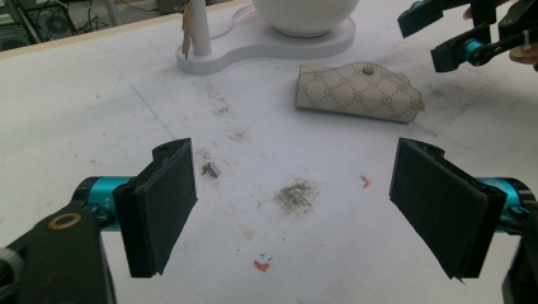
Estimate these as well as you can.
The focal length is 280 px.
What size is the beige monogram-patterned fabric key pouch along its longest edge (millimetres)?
About 106 mm
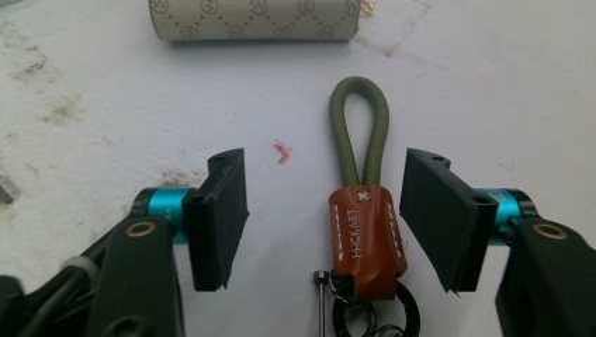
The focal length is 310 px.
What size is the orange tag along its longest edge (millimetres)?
About 40 mm
